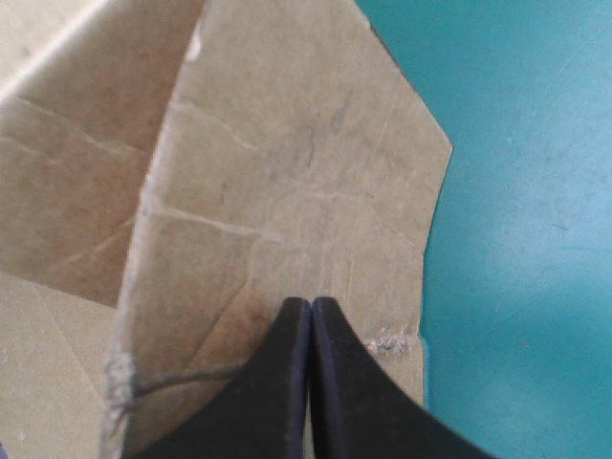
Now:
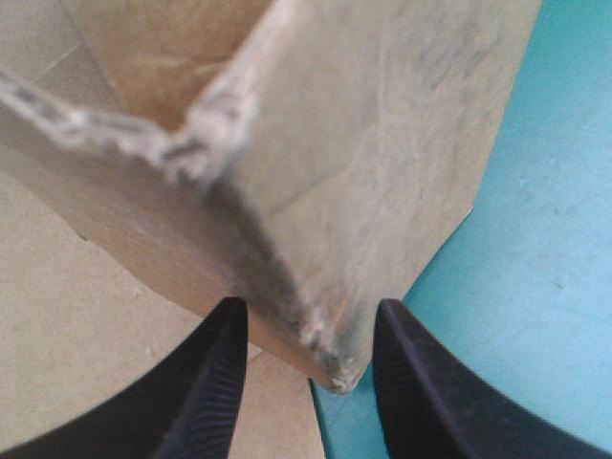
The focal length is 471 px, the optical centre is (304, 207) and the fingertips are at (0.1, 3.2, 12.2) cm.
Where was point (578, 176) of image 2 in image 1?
[561, 121]
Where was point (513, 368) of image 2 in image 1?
[540, 311]
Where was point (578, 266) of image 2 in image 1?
[577, 206]
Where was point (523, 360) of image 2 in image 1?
[547, 302]
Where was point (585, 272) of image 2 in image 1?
[586, 209]
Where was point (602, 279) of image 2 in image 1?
[604, 213]
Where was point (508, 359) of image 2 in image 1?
[531, 303]
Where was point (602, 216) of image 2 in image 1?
[592, 154]
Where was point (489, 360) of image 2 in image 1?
[515, 308]
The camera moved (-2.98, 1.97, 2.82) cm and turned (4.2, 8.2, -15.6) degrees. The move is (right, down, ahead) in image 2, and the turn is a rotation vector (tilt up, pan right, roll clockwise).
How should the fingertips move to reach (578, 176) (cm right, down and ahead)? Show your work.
Match in image 1: (561, 121)
Lens distortion: small
Corrected for the turn = (561, 121) rotated by (-4.2, -8.2, 15.6) degrees = (487, 219)
Shift in x = 487 - 578 = -91 px
Pixels from centre = 487 - 304 = 183 px
Depth = (focal length * move right - pixels from centre * move ahead) / shift = (471 * (-2.98) - 183 * 2.82) / (-91) = (-1403.58 - 516.06) / (-91) = -1919.64 / (-91) = 21.1 cm
Right of the camera: about 12.1 cm
Down from the camera: about -1.4 cm
From the fingertips = (right, down, depth) - fingertips = (12.1, -1.4, 21.1) - (0.1, 3.2, 12.2) = (12.0, -4.6, 8.9) cm
Between the fingers? no
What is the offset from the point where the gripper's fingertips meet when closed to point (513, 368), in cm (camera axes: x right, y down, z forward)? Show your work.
Match in image 1: (540, 311)
Lens distortion: small
Corrected for the turn = (540, 311) rotated by (-4.2, -8.2, 15.6) degrees = (427, 390)
Shift in x = 427 - 513 = -86 px
Pixels from centre = 427 - 304 = 123 px
Depth = (focal length * move right - pixels from centre * move ahead) / shift = (471 * (-2.98) - 123 * 2.82) / (-86) = (-1403.58 - 346.86) / (-86) = -1750.44 / (-86) = 20.4 cm
Right of the camera = (x - centre x) * depth / focal length = (513 - 304) * 20.4 / 471 = 9.1 cm
Down from the camera = (y - centre y) * depth / focal length = (368 - 207) * 20.4 / 471 = 7.0 cm
From the fingertips = (right, down, depth) - fingertips = (9.1, 7.0, 20.4) - (0.1, 3.2, 12.2) = (9.0, 3.8, 8.2) cm
Between the fingers? no
